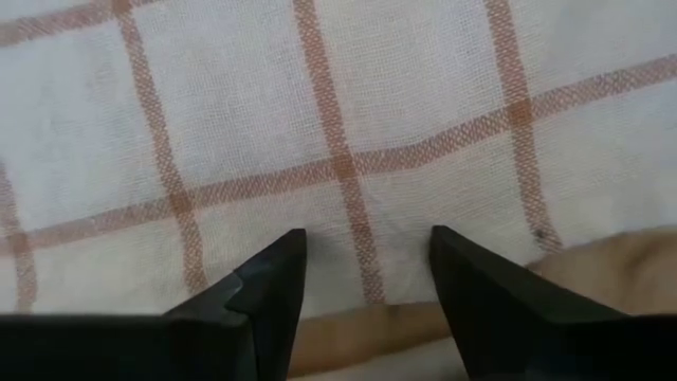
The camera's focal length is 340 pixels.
Q: distance between point 350,237 and point 216,254? (Unit: cm) Roughly is fine. Leave out the unit. -> 4
Q: distance between point 159,77 and point 236,287? (Unit: cm) Roughly is fine. Leave out the unit. -> 8
Q: distance between point 33,79 and point 77,293? (Unit: cm) Roughly is fine. Leave out the unit. -> 7
